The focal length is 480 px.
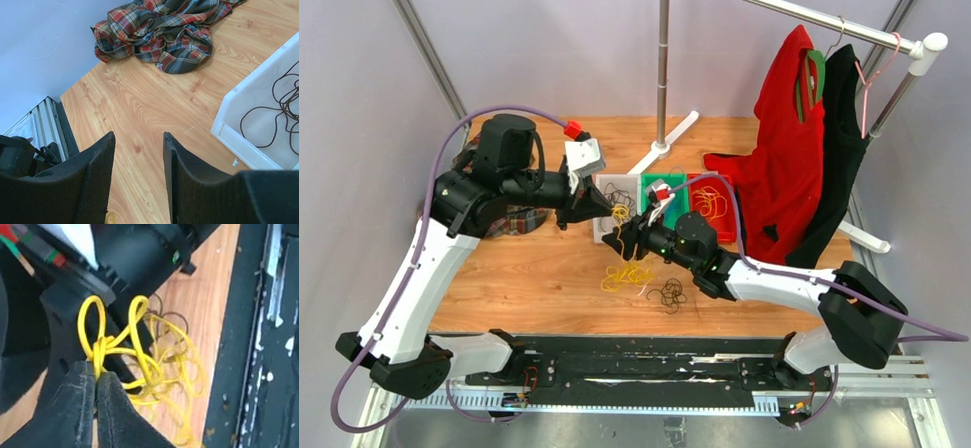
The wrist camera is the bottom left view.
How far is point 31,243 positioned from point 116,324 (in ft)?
0.193

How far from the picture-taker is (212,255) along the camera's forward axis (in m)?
0.559

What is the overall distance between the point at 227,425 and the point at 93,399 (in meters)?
0.427

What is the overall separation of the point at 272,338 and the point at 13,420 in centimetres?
29.2

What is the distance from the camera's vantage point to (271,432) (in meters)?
0.519

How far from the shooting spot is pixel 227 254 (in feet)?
1.845

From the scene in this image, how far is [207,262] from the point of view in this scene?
55.7cm

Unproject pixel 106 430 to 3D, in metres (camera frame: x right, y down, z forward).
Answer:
(-0.009, 0.019, 0.095)

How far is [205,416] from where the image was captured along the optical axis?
522mm

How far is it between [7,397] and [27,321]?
0.180 ft

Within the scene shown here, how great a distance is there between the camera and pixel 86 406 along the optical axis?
108mm

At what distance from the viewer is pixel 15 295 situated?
0.263m

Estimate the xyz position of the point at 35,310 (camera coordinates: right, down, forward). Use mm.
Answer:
(-68, -15, 278)

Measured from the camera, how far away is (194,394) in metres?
0.513

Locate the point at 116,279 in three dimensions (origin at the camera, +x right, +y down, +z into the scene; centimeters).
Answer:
(-1.6, -2.7, 23.0)

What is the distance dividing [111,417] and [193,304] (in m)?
0.447

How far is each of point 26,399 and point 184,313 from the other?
0.194 m

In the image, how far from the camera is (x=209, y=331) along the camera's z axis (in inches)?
21.14
